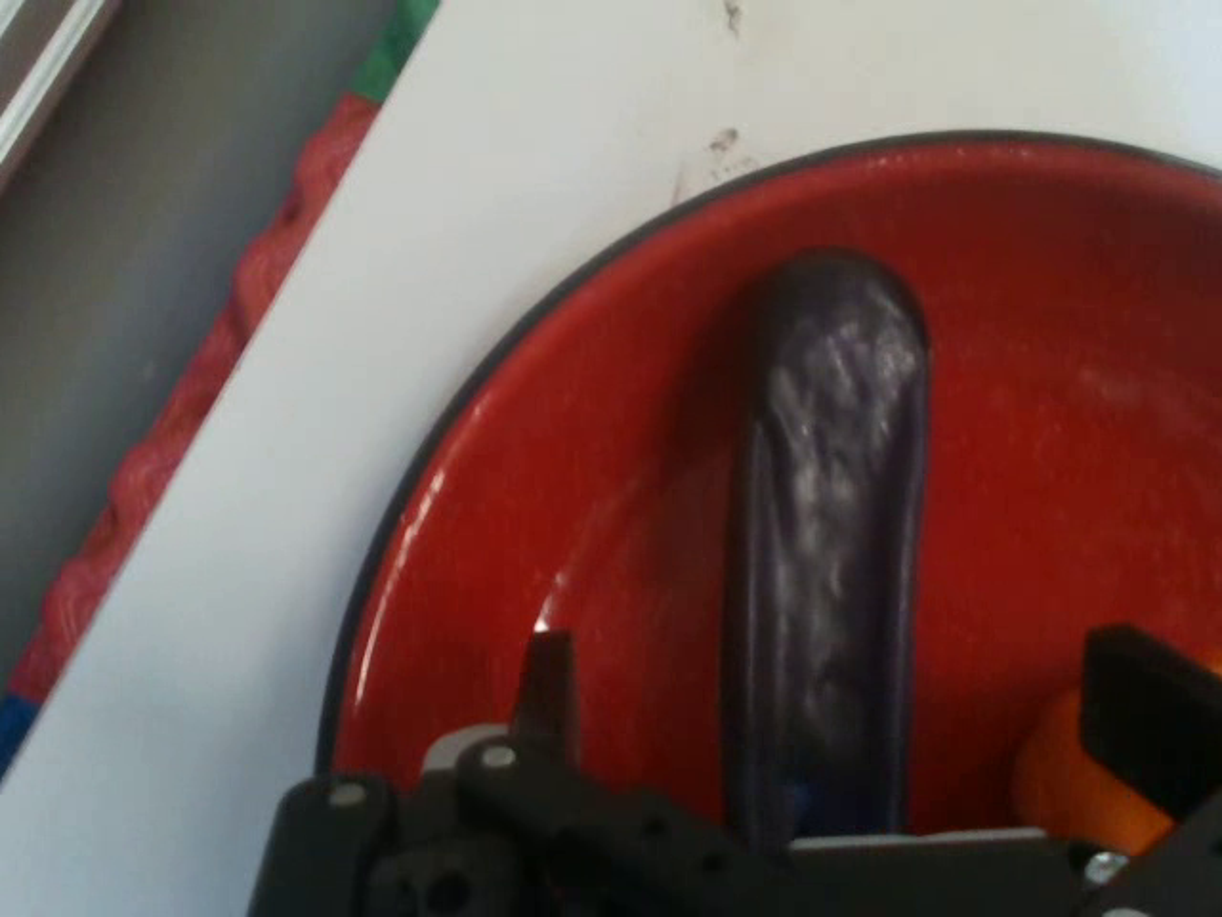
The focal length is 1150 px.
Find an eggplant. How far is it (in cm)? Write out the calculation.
Position in the image: (831, 499)
Edge pixels: (731, 544), (910, 555)
Size in pixels = sqrt((910 - 731)^2 + (555 - 544)^2) = 179 px
True size ≈ 3.2 cm
Depth = focal length * true size / size in pixels = 1150 * 3.2 / 179 = 20.6 cm
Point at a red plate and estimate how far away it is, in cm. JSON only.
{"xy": [554, 518], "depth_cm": 23.6}
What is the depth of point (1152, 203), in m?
0.217
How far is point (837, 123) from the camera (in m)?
0.258
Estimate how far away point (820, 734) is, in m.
0.201
